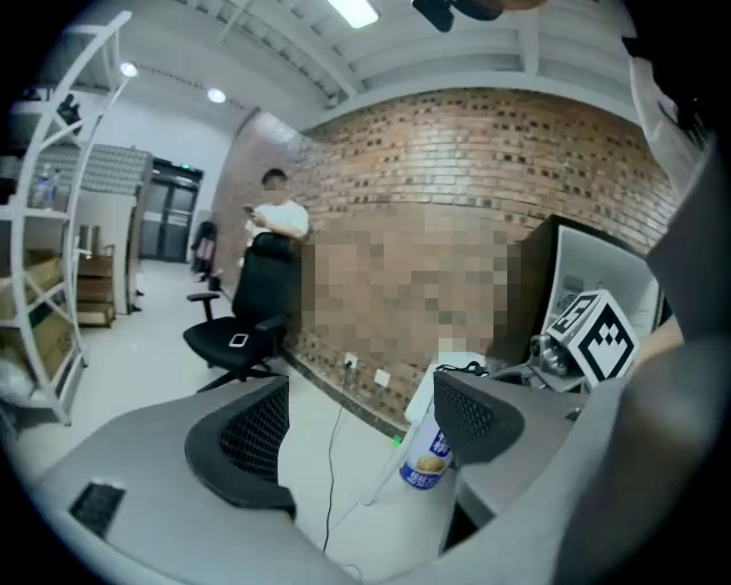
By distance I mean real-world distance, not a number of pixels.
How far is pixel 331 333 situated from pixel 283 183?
1252 mm

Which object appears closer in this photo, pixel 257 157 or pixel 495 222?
pixel 495 222

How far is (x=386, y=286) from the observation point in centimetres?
101.5

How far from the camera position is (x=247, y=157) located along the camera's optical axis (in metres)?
2.70

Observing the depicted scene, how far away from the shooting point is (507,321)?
67.0 centimetres

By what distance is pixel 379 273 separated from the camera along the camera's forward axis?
40.95 inches

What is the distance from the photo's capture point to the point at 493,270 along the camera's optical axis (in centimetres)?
71.3

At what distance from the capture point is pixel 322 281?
4.246 feet

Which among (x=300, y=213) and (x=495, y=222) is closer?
(x=495, y=222)

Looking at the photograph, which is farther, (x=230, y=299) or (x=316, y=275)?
(x=230, y=299)

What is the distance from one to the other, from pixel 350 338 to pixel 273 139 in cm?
319.1

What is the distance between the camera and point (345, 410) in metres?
1.11

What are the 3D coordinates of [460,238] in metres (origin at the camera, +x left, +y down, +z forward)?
(-0.502, -0.263, 0.798)

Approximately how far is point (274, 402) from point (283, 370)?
1621 mm

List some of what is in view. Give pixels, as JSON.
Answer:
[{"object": "can", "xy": [431, 454]}]

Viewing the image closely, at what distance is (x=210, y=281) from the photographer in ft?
9.28

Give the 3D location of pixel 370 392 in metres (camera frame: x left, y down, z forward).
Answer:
(-0.051, 0.683, 1.042)

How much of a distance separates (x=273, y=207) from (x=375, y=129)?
3.358 ft
